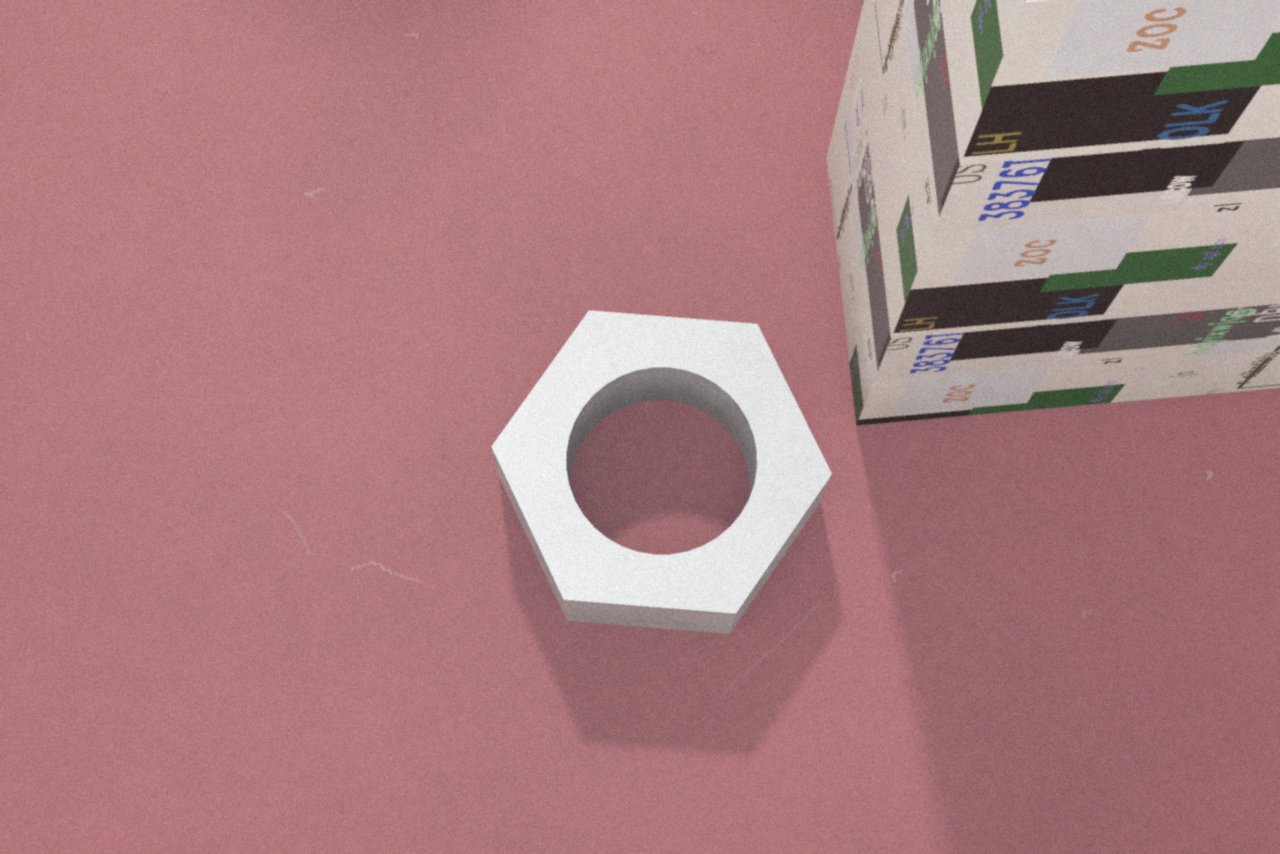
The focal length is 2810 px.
1. Determine the distance from pixel <898, 584> to pixel <1249, 372>. Report lengths in inches. Round it. Leave out the unit.
2
2. need distance pixel <590, 11> to pixel <587, 607>
Report lengths in inches. Round it. Leave out the unit.
3
3. How far is the nut at pixel <701, 380> from me, looking through this camera (inches)? Round it. Leave out the unit.
15
4. Depth estimate for pixel <587, 607>, please. Report lengths in inches. Round it. Leave out the unit.
14
5. Depth of pixel <858, 503> from the viewer (inches)? Round it. Leave out the unit.
15
6. Need depth of pixel <943, 193> from the camera. Report lengths in inches. Round it. Leave out the unit.
11
7. Camera-to-pixel <590, 11> range (inches)? Round it. Leave out the unit.
16
8. How far does pixel <321, 11> sit from the nut at pixel <701, 380> (inches)? Round it. Leave out the unit.
3
